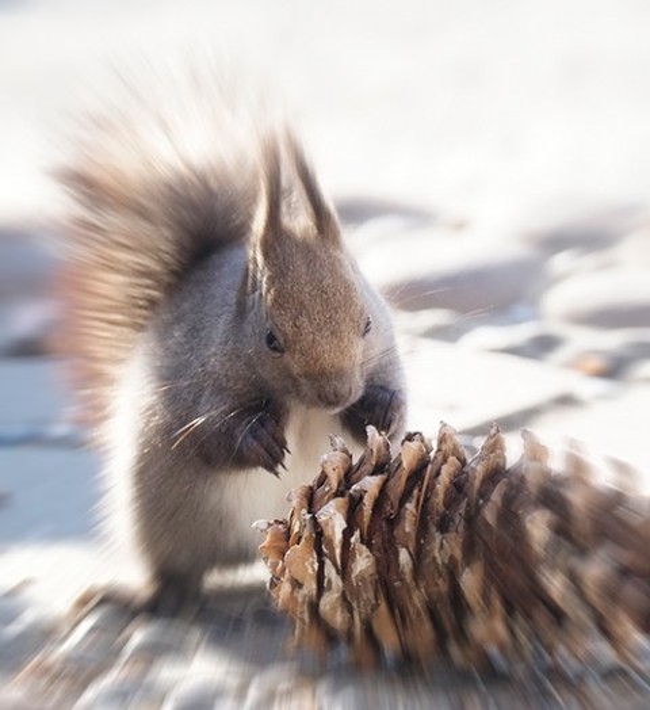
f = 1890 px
What's the z-distance of the squirrel from the camera? Answer in a sentence.

From the look of it, the squirrel is 79.1 cm from the camera.

